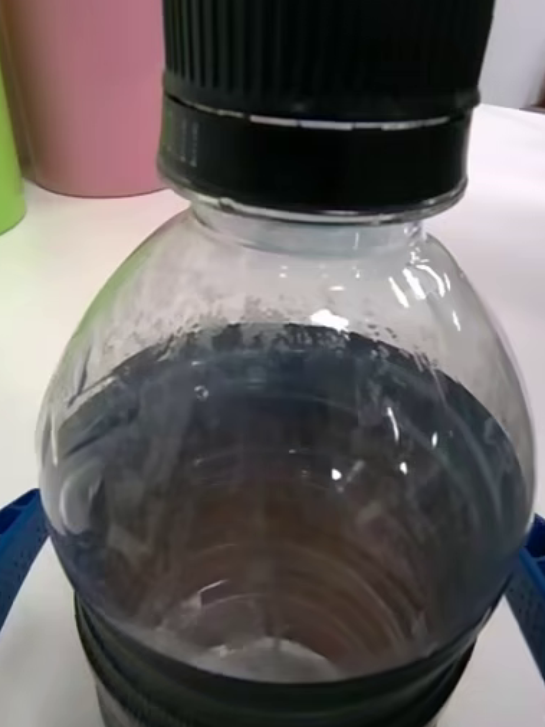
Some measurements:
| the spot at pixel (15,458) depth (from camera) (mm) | 237 |
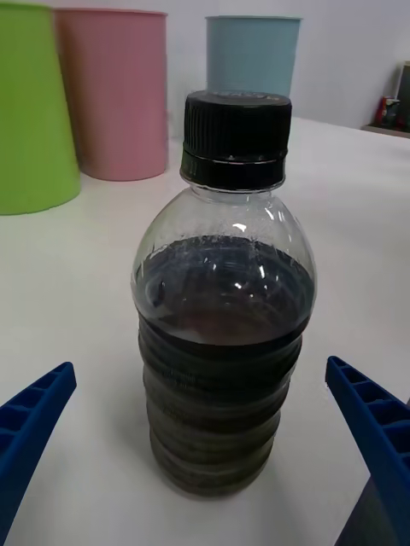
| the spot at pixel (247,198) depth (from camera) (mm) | 95 |
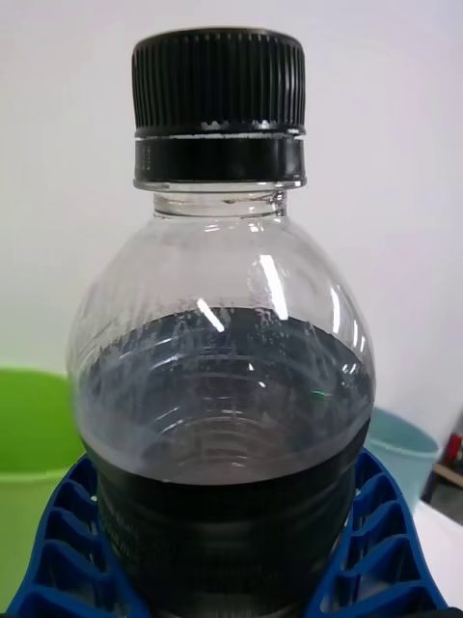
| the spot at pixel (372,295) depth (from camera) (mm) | 714 |
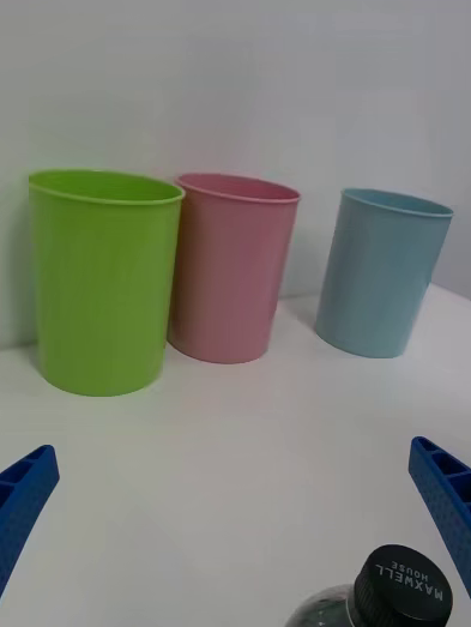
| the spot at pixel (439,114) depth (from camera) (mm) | 902 |
